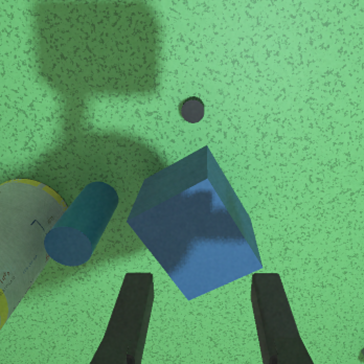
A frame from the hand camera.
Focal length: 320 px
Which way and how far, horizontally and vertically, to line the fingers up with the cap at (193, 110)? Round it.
0.01 meters to the left, then 0.03 meters up

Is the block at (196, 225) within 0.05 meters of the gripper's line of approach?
yes

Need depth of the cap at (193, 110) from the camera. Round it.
around 0.22 meters

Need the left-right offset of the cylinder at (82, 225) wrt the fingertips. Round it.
0.08 meters to the left

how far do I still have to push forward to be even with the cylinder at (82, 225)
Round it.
around 0.09 meters

